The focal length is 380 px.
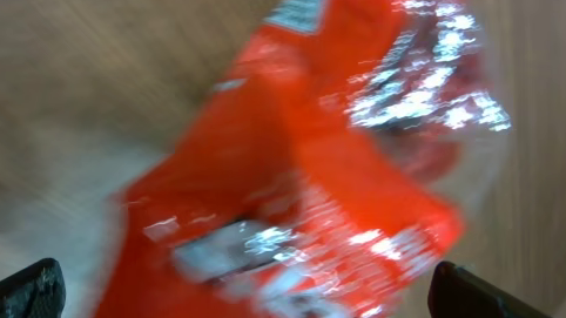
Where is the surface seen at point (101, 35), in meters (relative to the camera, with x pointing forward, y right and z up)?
(0.094, -0.048, 0.032)

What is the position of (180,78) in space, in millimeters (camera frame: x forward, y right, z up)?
(113, -31, 25)

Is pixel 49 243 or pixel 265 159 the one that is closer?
pixel 265 159

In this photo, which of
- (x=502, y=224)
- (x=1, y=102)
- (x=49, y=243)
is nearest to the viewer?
(x=1, y=102)

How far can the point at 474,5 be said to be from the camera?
19.5cm

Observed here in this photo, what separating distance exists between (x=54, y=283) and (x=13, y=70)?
0.053m

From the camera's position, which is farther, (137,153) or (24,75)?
(137,153)

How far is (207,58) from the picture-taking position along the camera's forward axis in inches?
4.55

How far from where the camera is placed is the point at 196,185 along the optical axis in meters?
0.086

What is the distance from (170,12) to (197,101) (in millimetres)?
29

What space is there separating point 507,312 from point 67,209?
0.357ft

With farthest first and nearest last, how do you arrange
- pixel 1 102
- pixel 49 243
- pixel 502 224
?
1. pixel 502 224
2. pixel 49 243
3. pixel 1 102

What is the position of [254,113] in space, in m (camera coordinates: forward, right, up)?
(0.094, -0.007, 0.011)

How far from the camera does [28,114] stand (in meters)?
0.090

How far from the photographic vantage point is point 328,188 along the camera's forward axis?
0.086 meters

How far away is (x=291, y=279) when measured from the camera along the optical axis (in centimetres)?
8.6

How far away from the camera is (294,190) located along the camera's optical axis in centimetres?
8.4

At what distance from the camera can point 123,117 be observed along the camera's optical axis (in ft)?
0.349

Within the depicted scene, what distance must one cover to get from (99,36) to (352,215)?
0.078m

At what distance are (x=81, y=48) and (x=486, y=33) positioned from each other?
204 mm

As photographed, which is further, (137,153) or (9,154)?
(137,153)

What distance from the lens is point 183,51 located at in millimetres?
110

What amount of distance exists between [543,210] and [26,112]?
0.451 metres
